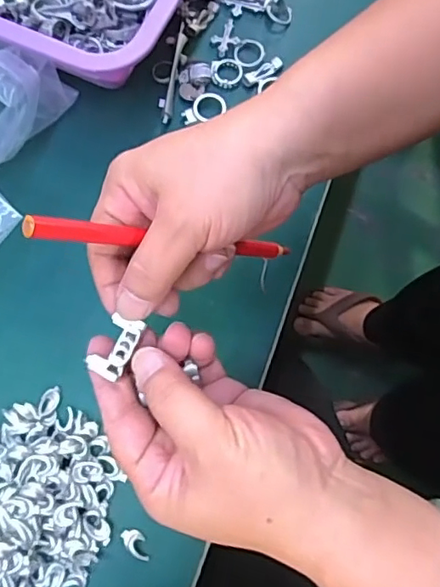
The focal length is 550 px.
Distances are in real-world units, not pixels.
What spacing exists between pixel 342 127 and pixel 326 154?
0.044 ft

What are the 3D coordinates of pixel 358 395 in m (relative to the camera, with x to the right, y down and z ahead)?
(0.253, 0.181, 1.068)

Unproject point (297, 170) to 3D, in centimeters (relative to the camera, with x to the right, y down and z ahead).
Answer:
(3.4, -5.6, 24.1)

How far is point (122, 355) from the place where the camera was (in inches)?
9.89

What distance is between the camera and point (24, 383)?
0.372 m

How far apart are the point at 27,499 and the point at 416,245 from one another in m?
1.070

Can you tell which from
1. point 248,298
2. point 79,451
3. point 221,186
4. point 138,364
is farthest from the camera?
point 248,298

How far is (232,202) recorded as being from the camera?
8.82 inches

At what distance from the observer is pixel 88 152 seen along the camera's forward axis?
0.408m

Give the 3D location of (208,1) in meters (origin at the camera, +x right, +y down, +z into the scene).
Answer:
(-0.009, -0.243, 0.429)

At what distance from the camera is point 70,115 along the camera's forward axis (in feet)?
1.322

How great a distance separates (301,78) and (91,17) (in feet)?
0.775

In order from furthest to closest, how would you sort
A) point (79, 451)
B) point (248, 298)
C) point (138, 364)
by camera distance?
point (248, 298) → point (79, 451) → point (138, 364)

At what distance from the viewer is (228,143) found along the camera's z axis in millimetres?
223

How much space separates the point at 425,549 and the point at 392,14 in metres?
0.223

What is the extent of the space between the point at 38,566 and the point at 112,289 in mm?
199

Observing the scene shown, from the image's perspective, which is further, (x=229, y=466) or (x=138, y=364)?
(x=138, y=364)

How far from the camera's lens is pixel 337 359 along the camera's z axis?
3.527 ft

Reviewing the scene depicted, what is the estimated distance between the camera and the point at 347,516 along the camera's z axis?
23.3 centimetres

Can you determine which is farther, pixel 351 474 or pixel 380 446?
pixel 380 446

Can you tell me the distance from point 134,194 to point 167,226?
0.089ft

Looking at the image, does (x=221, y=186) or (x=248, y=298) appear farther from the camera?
(x=248, y=298)

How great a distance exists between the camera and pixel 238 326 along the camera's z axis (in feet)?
1.335
